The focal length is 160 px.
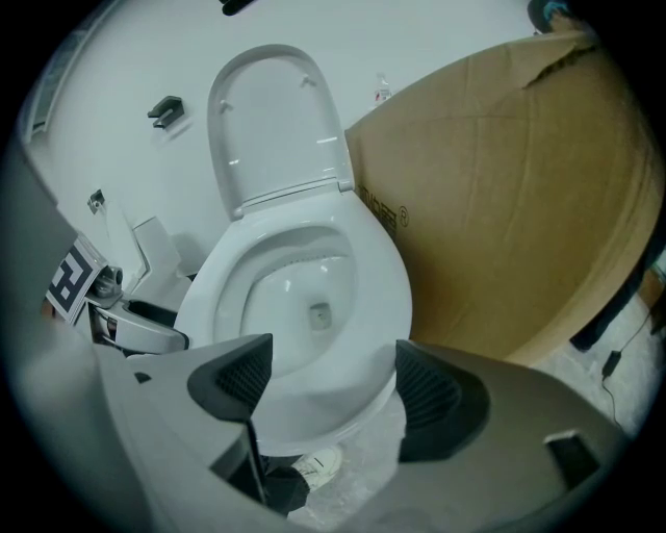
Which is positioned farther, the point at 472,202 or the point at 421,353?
the point at 472,202

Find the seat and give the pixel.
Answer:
(380,302)

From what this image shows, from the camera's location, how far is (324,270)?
1.494 ft

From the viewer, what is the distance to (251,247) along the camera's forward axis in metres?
0.33

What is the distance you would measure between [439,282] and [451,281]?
22 millimetres

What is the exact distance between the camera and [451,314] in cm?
15.9

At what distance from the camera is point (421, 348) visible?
2.73 inches

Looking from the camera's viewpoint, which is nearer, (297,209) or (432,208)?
(432,208)

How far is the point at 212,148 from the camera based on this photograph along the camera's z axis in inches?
12.62

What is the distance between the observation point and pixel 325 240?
39.9 cm

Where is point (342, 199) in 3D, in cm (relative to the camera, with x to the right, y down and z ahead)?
(2.0, -16.1, 38.3)

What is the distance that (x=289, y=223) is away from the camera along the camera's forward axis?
355mm

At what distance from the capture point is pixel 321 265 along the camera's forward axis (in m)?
0.46

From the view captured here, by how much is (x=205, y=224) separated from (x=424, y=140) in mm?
1077

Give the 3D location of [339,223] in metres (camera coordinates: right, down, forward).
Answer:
(0.009, -0.076, 0.299)

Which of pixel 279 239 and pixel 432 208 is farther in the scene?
pixel 279 239

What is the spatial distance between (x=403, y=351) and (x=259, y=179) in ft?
1.74

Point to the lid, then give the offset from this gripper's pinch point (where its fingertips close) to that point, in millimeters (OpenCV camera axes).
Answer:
(276, 125), offset (-165, -455, 249)

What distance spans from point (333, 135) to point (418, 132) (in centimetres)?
32.2
